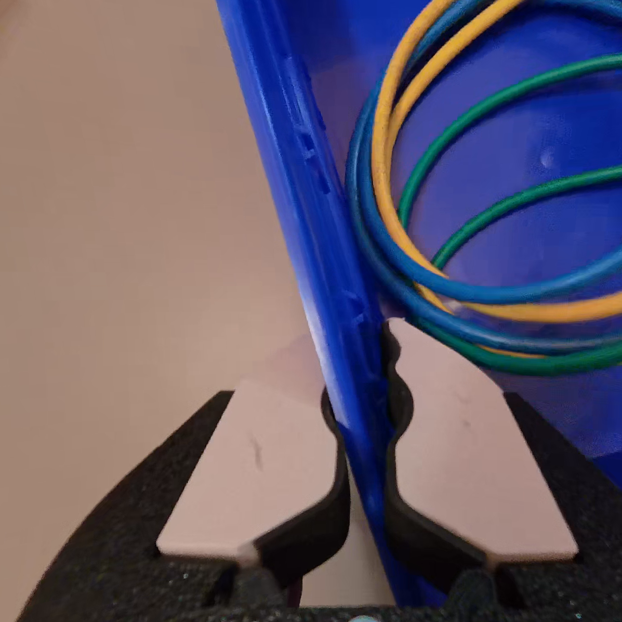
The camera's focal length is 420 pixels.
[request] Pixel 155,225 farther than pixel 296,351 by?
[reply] ~10.2 centimeters.
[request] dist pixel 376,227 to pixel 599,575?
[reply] ~13.2 centimeters.
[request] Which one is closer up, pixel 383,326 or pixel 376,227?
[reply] Pixel 383,326.
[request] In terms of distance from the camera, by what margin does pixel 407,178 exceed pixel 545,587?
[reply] ~13.7 centimeters.
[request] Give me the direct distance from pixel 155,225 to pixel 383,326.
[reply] ~13.7 centimeters.
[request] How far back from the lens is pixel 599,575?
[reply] ~5.0 centimeters.
